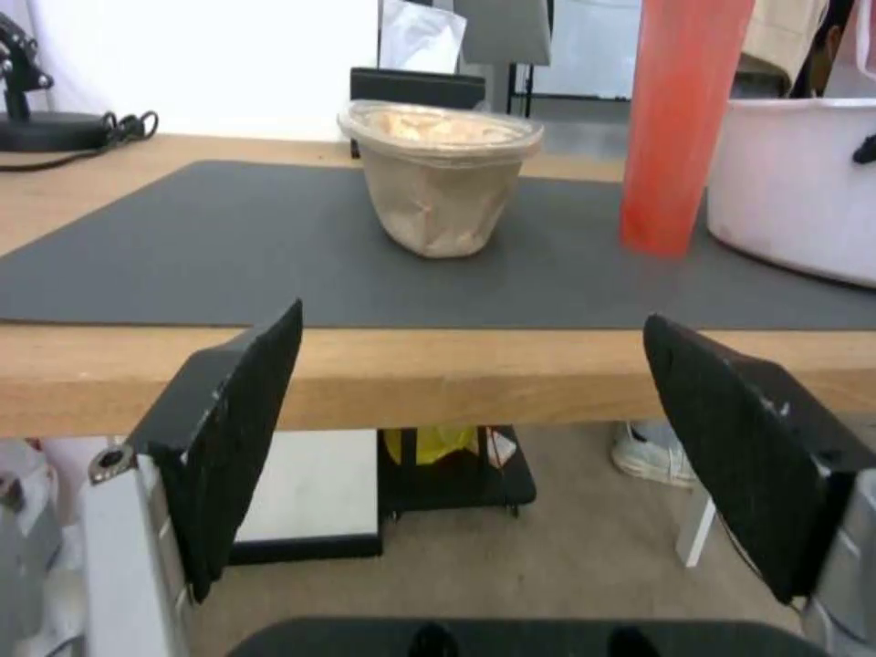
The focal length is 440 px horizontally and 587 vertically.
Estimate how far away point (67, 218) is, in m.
0.343
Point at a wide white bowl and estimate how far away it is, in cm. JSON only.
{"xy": [794, 192], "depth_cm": 32.5}
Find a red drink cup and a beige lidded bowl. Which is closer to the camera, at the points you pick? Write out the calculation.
Red drink cup: at (681, 119), depth ~ 31.5 cm
Beige lidded bowl: at (438, 173), depth ~ 26.0 cm
Comparison: 26.0 < 31.5
Closer to the camera: beige lidded bowl
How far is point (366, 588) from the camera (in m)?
1.004
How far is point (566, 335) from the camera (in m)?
0.240
